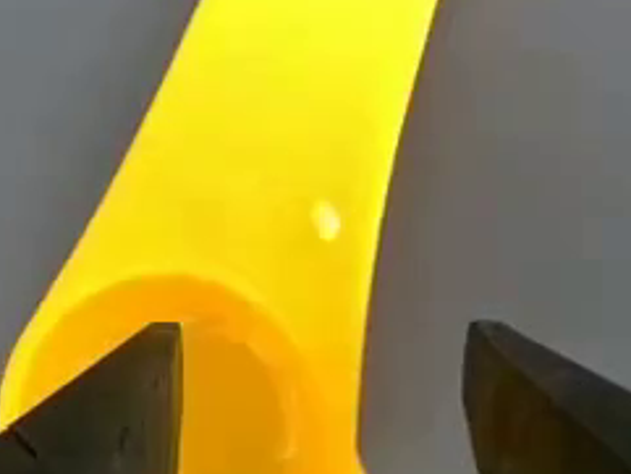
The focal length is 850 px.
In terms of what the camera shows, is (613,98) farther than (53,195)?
No

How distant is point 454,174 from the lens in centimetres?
12.2

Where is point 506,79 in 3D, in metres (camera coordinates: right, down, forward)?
(0.026, -0.022, 0.120)

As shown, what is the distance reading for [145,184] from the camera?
4.23 inches

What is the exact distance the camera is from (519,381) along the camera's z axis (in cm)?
9.2

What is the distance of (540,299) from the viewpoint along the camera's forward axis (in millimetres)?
121

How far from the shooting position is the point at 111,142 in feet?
0.440

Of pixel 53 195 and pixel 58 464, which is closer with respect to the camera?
pixel 58 464

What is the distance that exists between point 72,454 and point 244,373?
0.033 meters

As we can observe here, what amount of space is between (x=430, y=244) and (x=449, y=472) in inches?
1.30

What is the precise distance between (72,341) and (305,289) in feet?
0.097

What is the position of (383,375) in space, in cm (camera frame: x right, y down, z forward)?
(1.0, 2.0, 12.7)

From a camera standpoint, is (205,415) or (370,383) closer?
(205,415)

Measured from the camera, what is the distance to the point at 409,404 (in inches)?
4.98

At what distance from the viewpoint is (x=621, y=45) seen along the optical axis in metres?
0.116

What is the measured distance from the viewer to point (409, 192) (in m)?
0.124

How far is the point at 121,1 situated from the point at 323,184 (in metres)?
0.050
